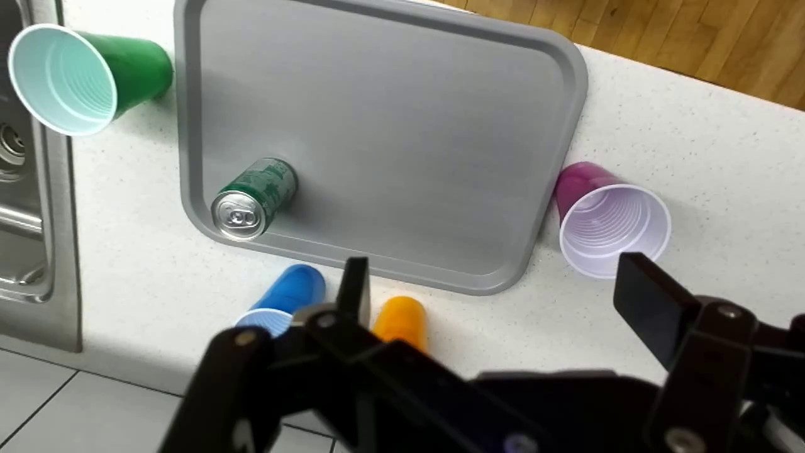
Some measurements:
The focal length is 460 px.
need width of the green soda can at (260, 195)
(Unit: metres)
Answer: 0.052 m
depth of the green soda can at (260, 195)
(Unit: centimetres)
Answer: 43.9 cm
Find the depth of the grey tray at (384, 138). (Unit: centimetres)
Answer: 50.1 cm
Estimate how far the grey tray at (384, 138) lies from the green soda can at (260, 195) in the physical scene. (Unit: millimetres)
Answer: 146 mm
